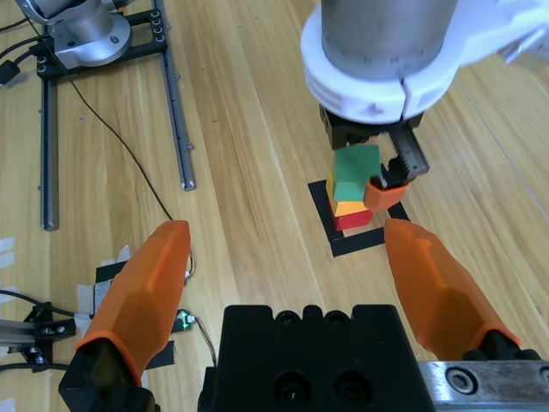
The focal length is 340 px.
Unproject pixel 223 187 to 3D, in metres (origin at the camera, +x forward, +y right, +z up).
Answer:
(0.448, -0.067, 0.024)

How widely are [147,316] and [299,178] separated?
363 mm

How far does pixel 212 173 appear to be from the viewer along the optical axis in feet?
1.50

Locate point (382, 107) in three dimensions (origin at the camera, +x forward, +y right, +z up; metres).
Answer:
(0.180, 0.057, 0.052)

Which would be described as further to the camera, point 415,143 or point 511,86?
point 511,86

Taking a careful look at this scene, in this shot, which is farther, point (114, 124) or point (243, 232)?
point (114, 124)

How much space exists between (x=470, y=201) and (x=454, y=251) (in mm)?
71

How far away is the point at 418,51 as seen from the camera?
0.548ft

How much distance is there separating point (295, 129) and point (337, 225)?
157mm

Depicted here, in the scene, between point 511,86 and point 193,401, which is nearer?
point 193,401

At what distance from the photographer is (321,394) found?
6.3cm

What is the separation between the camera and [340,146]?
0.25m

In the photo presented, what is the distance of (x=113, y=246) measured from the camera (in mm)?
425

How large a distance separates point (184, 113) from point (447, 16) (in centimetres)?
40.7

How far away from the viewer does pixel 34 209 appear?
456 mm

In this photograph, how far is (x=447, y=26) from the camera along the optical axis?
0.17 m

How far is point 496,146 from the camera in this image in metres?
0.44
